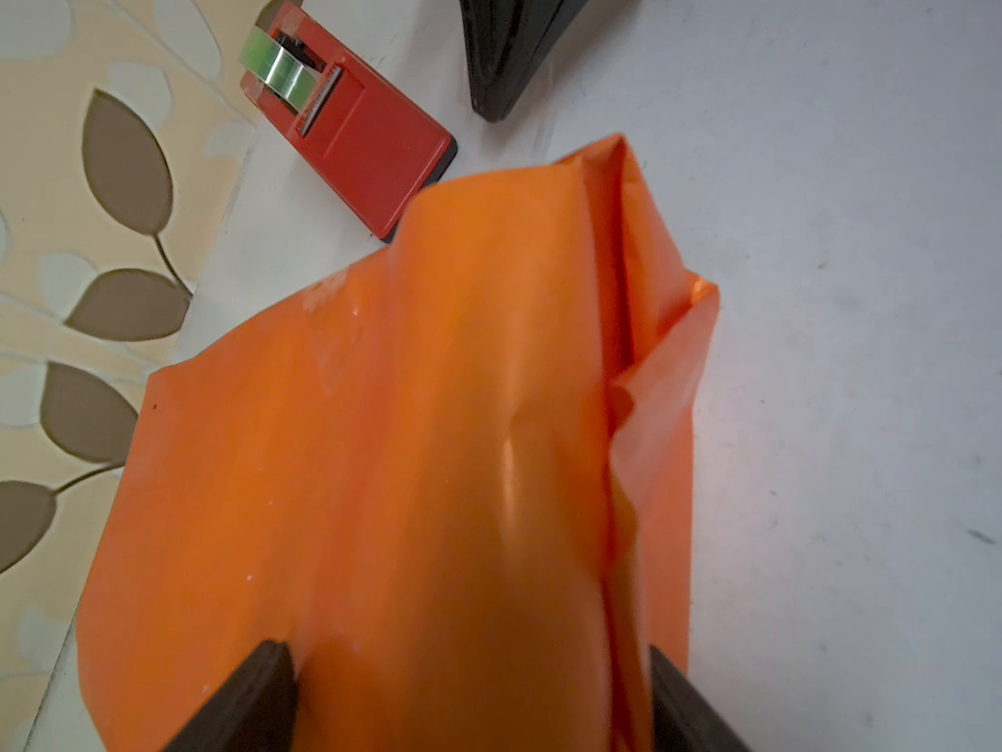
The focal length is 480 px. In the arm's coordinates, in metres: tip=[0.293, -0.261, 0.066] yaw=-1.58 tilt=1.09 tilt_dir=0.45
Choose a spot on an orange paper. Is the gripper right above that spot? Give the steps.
Orange paper: at (405, 491)
Going straight down, the gripper lands at: (458, 679)
Offset right in the picture ≈ 0.011 m, after correcting for the viewing angle (in raw pixels, the point is left of the landing spot)
Offset up in the picture ≈ 0.028 m
Picture right, in the arm's axes = (cos(yaw), sin(yaw)) = (cos(-1.58), sin(-1.58)) = (-0.009, -1.000)
Picture up, in the arm's axes = (-sin(yaw), cos(yaw)) = (1.000, -0.009)
Move = offset right * picture right + offset up * picture up = 0.011 * (-0.009, -1.000) + 0.028 * (1.000, -0.009) = (0.028, -0.011) m
Goal = tip + move = (0.293, -0.261) + (0.028, -0.011) = (0.321, -0.272) m
Length of the move = sqrt(0.028^2 + (-0.011)^2) = 0.030 m
Lined up (within 0.02 m)? 0.030 >= 0.02, so no
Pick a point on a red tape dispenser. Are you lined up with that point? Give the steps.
Red tape dispenser: at (362, 135)
Going straight down, the gripper lands at: (458, 679)
Offset right in the picture ≈ -0.060 m
Offset up in the picture ≈ 0.209 m
Picture right, in the arm's axes = (cos(yaw), sin(yaw)) = (cos(-1.58), sin(-1.58)) = (-0.009, -1.000)
Picture up, in the arm's axes = (-sin(yaw), cos(yaw)) = (1.000, -0.009)
Move = offset right * picture right + offset up * picture up = -0.060 * (-0.009, -1.000) + 0.209 * (1.000, -0.009) = (0.210, 0.058) m
Goal = tip + move = (0.293, -0.261) + (0.210, 0.058) = (0.503, -0.203) m
Length of the move = sqrt(0.210^2 + 0.058^2) = 0.218 m
Lined up (within 0.02 m)? 0.218 >= 0.02, so no
